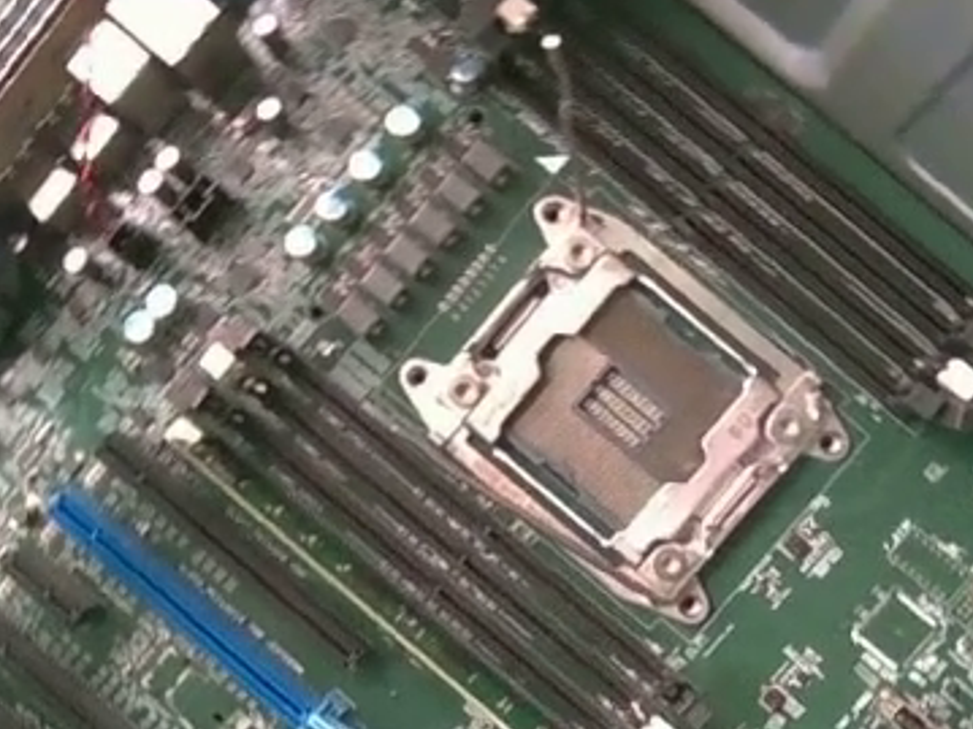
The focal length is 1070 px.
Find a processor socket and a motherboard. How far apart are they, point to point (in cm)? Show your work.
Processor socket: pixel (616, 405), depth: about 28.2 cm
Motherboard: pixel (478, 424), depth: about 28.1 cm
Gap across the image: about 3.7 cm
Depth gap = 28.2 - 28.1 = 0.1 cm
Total distance = sqrt(gap across the image^2 + depth gap^2) = sqrt(3.7^2 + 0.1^2) = 3.7 cm
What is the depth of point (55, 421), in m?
0.295
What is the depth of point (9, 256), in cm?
29.0
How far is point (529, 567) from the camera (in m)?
0.281
